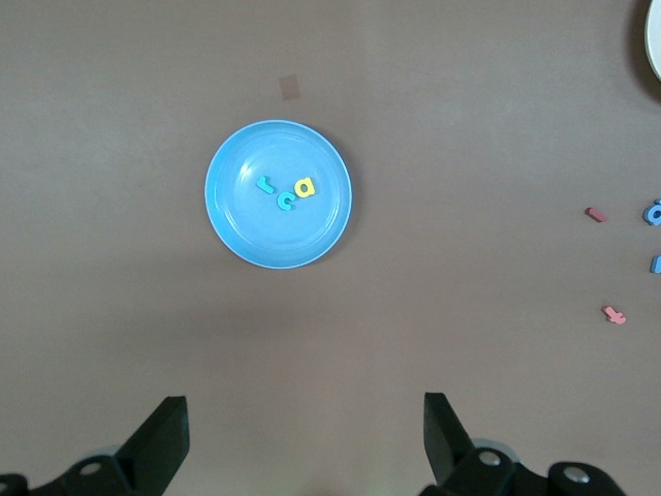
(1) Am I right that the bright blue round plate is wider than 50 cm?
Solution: no
